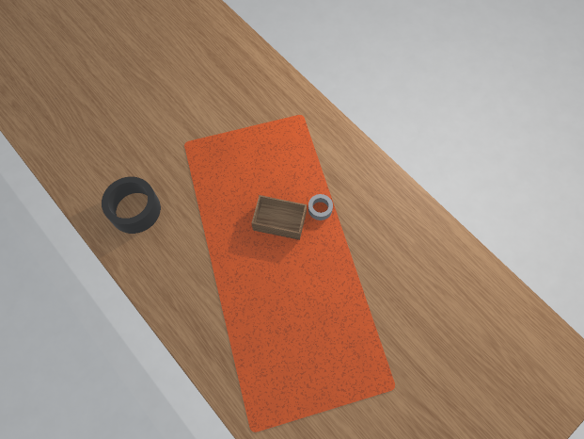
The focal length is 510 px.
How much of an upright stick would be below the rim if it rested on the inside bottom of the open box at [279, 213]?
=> Approximately 3 centimeters
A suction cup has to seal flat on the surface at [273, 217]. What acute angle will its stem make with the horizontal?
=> Approximately 90 deg
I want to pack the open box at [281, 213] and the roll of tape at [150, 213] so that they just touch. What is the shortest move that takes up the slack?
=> Approximately 19 centimeters
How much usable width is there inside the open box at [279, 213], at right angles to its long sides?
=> Approximately 6 centimeters
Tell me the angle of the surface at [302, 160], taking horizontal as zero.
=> Approximately 0 deg
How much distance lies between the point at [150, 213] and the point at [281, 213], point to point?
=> Approximately 25 centimeters
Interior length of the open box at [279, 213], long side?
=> Approximately 9 centimeters
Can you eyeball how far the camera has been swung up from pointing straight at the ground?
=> Approximately 23 deg
